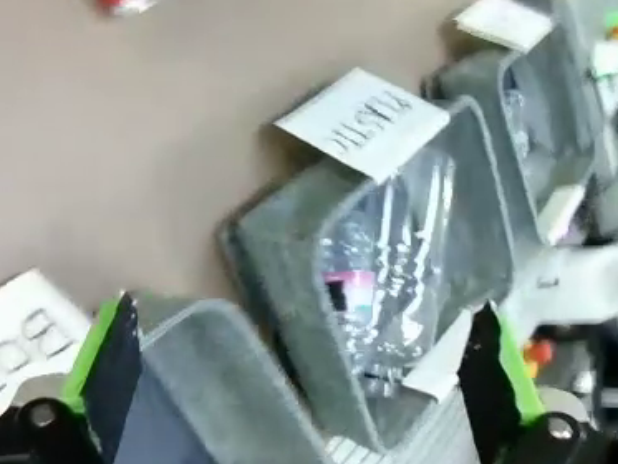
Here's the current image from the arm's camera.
Is the spot at pixel (x=327, y=390) further back in the scene than the spot at pixel (x=20, y=425)? Return JSON.
Answer:
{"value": true}
what is distance of the spot at pixel (x=37, y=7) to the camera
Give it in cm. Return JSON.
Answer:
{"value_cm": 35.0}
distance camera the spot at pixel (x=191, y=237)
Give it in cm. Return JSON.
Answer:
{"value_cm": 44.3}
